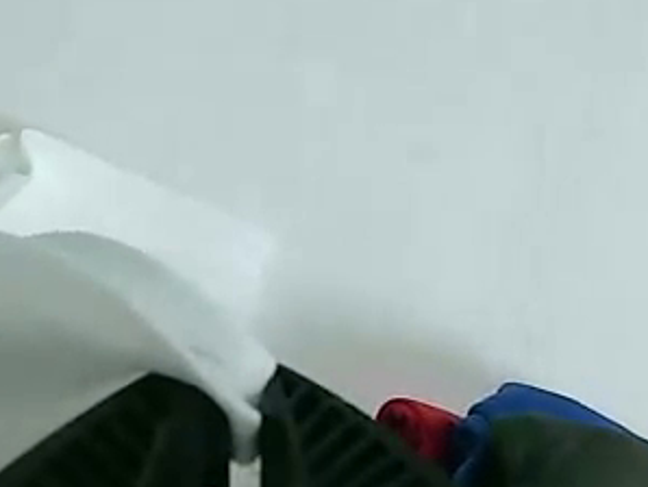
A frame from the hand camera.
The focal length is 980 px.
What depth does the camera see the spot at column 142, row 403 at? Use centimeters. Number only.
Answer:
12.4
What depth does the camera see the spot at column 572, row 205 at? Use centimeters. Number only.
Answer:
30.9
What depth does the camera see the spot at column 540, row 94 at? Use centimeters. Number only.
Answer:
31.9
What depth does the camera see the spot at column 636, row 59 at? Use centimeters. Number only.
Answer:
33.4
